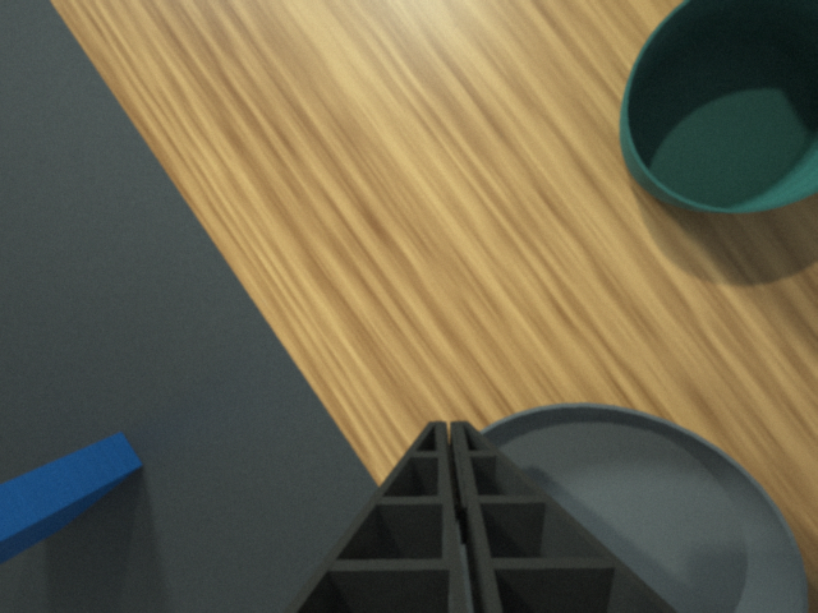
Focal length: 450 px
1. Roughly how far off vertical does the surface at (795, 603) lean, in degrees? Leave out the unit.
20
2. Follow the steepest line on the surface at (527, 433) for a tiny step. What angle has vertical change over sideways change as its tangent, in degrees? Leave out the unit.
0
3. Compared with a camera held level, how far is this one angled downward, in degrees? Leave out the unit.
71
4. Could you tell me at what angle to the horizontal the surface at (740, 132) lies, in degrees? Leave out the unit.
0
